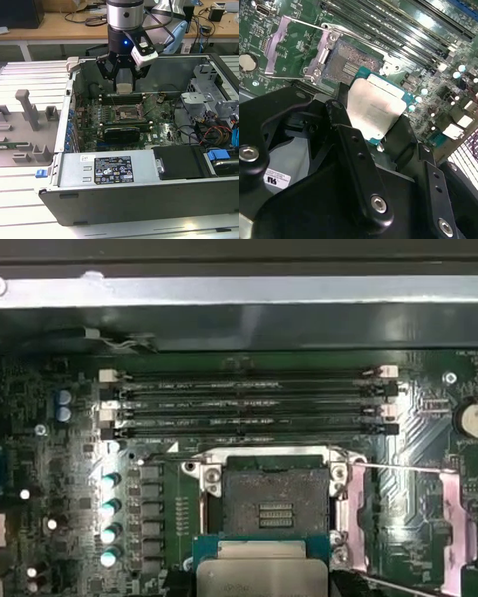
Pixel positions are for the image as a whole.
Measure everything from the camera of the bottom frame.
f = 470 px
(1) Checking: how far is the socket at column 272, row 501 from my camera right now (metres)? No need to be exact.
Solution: 0.26 m
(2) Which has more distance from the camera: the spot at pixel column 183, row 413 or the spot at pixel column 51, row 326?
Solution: the spot at pixel column 183, row 413
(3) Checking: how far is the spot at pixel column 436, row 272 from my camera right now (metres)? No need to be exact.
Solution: 0.11 m
